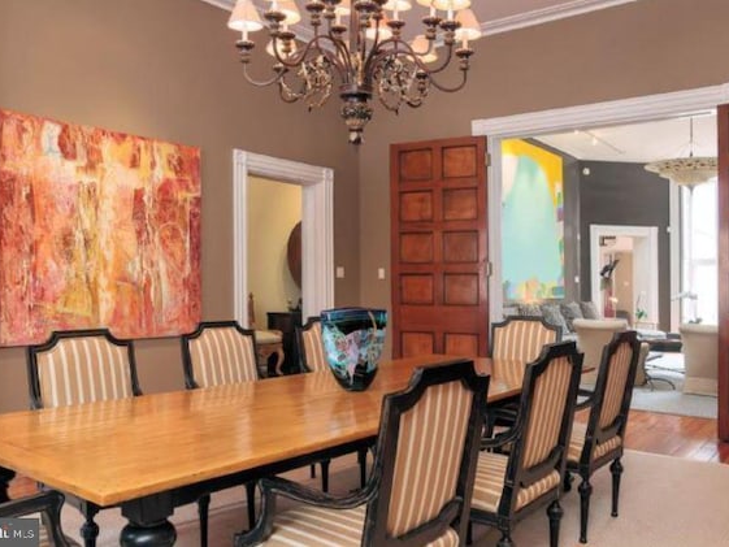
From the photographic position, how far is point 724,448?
4352 millimetres

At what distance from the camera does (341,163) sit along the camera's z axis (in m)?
6.20

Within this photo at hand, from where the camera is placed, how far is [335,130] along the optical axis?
20.2 feet

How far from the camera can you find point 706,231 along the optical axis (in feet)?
37.8

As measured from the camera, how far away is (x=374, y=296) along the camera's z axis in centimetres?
630

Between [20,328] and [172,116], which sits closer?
[20,328]

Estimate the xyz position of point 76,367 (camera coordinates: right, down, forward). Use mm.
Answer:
(-1208, 392, 2720)

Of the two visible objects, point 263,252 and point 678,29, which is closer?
point 678,29

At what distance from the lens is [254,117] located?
17.3 ft

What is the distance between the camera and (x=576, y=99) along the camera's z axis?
16.8 feet

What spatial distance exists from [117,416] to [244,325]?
2.89 m

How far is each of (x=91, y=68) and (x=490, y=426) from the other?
3257mm

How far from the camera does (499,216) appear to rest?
5.60 metres

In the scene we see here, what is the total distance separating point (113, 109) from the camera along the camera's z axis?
4232mm

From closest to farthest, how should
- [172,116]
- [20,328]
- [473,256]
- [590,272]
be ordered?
[20,328] < [172,116] < [473,256] < [590,272]

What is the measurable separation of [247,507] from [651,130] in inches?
319

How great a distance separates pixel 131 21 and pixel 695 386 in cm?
585

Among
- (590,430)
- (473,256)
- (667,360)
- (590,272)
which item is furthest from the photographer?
(590,272)

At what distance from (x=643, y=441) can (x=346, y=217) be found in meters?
3.23

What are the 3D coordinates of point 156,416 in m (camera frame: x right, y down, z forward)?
(-0.71, 0.49, 2.22)

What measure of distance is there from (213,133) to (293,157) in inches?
35.3

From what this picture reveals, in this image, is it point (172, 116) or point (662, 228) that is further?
point (662, 228)

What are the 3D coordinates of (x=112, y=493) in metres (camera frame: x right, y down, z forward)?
(-0.54, 0.47, 1.38)
